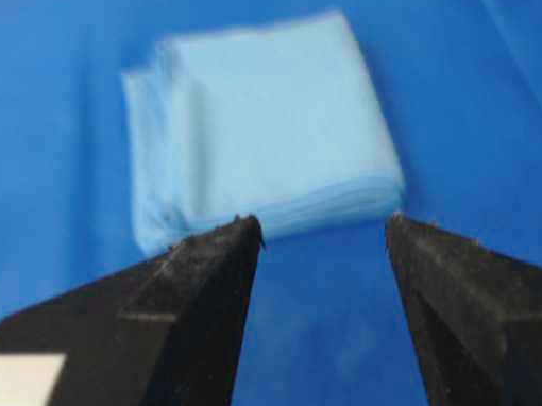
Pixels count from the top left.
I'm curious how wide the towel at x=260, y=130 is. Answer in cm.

Around 14.9 cm across.

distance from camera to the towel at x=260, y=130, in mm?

About 404 mm.

